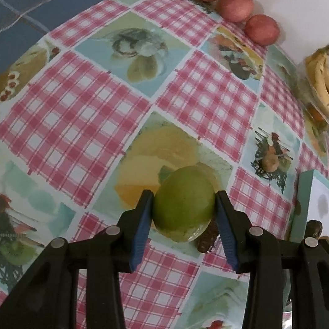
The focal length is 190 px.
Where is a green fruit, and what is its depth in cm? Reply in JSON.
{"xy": [183, 204], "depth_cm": 10.6}
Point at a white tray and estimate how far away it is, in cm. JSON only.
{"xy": [304, 199], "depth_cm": 23.9}
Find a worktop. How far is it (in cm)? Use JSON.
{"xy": [61, 101], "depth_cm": 15.6}
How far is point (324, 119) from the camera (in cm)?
35.1
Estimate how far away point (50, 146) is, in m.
0.141
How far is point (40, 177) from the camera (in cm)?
13.0
